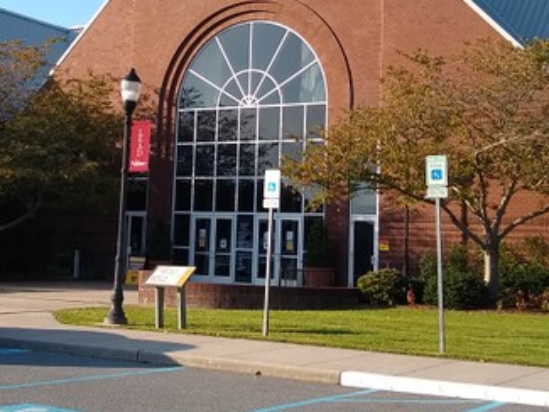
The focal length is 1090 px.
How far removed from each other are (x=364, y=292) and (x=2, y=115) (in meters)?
14.1

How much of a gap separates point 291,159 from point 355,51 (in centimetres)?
420

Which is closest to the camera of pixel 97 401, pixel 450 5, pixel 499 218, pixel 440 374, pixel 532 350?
pixel 97 401

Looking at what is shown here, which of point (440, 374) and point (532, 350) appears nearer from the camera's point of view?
point (440, 374)

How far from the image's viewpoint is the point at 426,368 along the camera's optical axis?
14035 millimetres

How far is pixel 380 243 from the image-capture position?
1254 inches

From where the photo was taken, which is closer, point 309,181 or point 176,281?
point 176,281

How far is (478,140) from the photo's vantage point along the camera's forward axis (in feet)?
87.0

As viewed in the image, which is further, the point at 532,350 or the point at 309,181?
the point at 309,181

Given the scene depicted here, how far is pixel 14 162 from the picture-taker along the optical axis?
33.0 m

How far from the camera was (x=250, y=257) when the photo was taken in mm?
34737

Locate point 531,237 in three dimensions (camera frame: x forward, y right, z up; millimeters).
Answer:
(29550, 6802, -793)

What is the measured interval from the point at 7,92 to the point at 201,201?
7.36 meters

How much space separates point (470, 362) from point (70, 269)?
24.5 meters

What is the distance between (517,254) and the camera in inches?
1155

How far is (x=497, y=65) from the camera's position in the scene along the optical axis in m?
26.4

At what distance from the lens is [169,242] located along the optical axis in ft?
118

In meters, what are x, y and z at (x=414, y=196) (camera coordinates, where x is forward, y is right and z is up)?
(27.02, 3.43, 0.25)

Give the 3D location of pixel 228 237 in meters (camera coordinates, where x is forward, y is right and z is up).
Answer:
(35.20, -1.48, -0.99)

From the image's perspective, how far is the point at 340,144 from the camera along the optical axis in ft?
87.7

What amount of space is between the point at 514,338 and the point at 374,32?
15990 millimetres

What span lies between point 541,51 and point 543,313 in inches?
239

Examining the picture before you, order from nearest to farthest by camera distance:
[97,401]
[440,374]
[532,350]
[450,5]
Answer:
[97,401] → [440,374] → [532,350] → [450,5]
